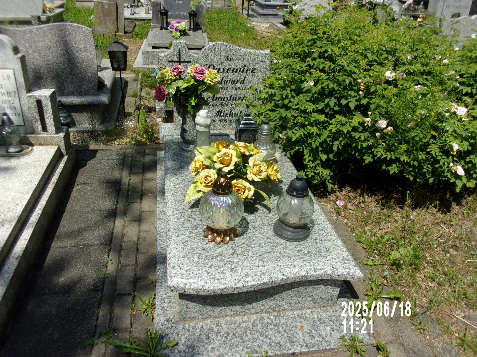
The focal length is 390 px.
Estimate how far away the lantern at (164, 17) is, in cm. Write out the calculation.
Opposite edges: (164, 8), (164, 30)
Real size ≈ 38.1 cm
Size in pixels = 30 - 8 = 22 px
Depth = focal length × real size / size in pixels = 390 × 38.1 / 22 = 675.4 cm
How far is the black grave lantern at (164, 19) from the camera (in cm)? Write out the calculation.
Opposite edges: (164, 8), (164, 30)
Real size ≈ 38.1 cm
Size in pixels = 30 - 8 = 22 px
Depth = focal length × real size / size in pixels = 390 × 38.1 / 22 = 675.4 cm
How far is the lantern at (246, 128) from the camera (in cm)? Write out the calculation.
Opposite edges: (246, 112), (246, 143)
Real size ≈ 20.4 cm
Size in pixels = 143 - 112 = 31 px
Depth = focal length × real size / size in pixels = 390 × 20.4 / 31 = 256.6 cm
